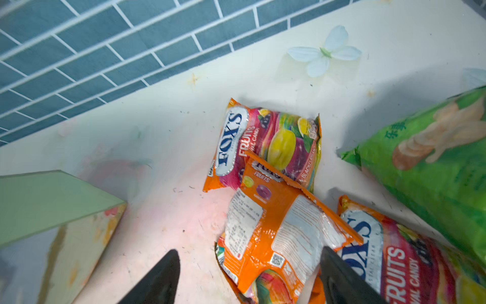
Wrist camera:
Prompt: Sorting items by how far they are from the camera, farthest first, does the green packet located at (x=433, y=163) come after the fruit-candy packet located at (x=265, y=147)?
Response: yes

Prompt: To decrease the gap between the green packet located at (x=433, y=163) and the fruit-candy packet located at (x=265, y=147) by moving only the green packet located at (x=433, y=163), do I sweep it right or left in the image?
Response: left

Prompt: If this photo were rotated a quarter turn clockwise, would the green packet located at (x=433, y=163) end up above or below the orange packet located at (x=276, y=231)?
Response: below

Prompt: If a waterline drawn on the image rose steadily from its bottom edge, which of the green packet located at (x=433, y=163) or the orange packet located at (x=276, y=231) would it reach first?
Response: the orange packet

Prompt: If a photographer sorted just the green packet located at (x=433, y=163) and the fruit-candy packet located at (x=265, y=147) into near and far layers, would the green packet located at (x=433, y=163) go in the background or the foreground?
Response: the foreground

